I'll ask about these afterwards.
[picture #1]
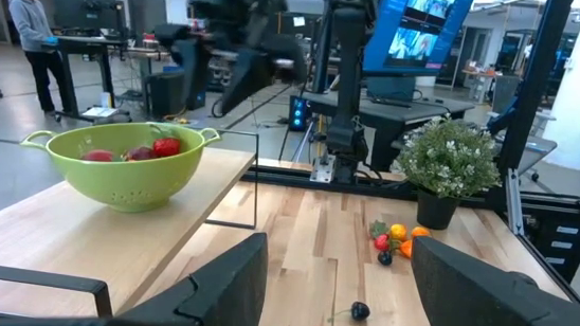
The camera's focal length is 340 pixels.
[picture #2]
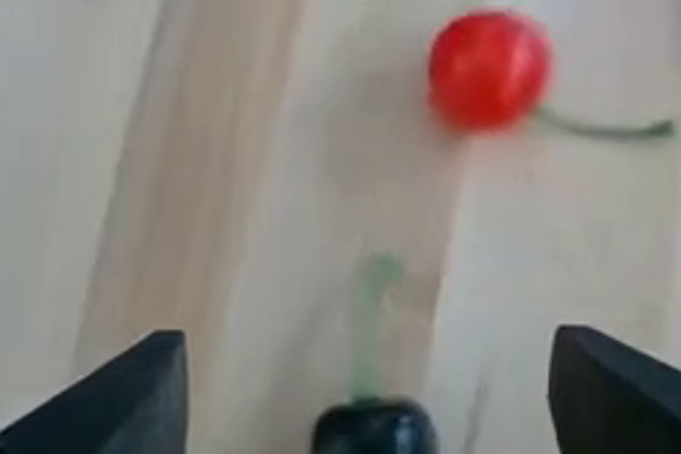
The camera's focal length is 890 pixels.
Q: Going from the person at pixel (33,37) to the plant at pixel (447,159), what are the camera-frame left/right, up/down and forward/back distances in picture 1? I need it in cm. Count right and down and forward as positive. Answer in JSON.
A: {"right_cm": 280.3, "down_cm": 134.2, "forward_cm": -249.9}
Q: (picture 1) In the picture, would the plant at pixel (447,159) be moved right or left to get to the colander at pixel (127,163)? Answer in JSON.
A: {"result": "left"}
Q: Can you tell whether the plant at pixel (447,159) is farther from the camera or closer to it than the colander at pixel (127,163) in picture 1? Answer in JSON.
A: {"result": "farther"}
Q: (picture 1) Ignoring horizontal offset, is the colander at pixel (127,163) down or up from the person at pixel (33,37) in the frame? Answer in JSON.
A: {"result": "down"}
